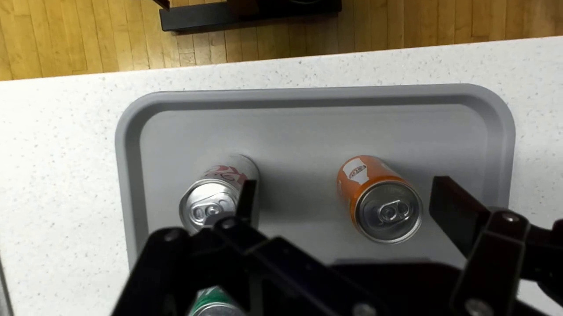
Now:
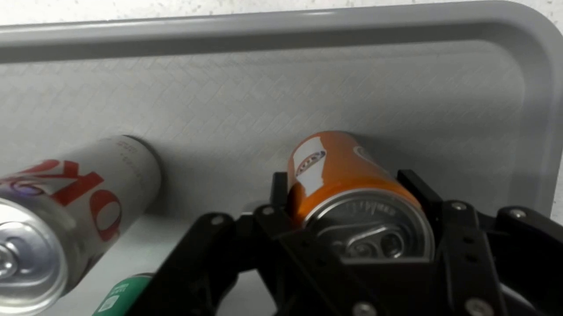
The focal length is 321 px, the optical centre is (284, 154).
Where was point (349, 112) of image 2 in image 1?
[378, 144]
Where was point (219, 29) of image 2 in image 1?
[305, 96]
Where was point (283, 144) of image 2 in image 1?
[335, 163]
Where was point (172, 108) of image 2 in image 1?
[269, 139]
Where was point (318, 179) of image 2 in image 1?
[365, 177]
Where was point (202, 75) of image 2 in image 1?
[289, 120]
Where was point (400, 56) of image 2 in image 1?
[409, 112]
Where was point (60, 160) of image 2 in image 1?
[227, 166]
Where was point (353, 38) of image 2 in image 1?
[381, 101]
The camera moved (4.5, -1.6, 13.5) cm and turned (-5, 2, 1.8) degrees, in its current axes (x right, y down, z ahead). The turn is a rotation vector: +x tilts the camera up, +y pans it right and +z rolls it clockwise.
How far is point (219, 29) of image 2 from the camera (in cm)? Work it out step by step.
In image 1: (305, 96)
Lens distortion: small
With the camera's turn undone = (305, 96) rotated by (5, -2, -1.8) degrees = (292, 66)
Disparity in x = 292 - 219 = 73 px
Pixels from centre = 292 - 284 = 8 px
Depth = (focal length × move right - pixels from centre × move ahead) / disparity = (321 × 4.5 - 8 × 13.5) / 73 = (1444.5 - 108) / 73 = 1336.5 / 73 = 18.3 cm
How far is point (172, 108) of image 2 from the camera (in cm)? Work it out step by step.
In image 1: (269, 139)
Lens distortion: small
With the camera's turn undone = (269, 139) rotated by (5, -2, -1.8) degrees = (257, 111)
Disparity in x = 257 - 172 = 85 px
Pixels from centre = 257 - 284 = -27 px
Depth = (focal length × move right - pixels from centre × move ahead) / disparity = (321 × 4.5 - (-27) × 13.5) / 85 = (1444.5 - (-364.5)) / 85 = 1809 / 85 = 21.3 cm
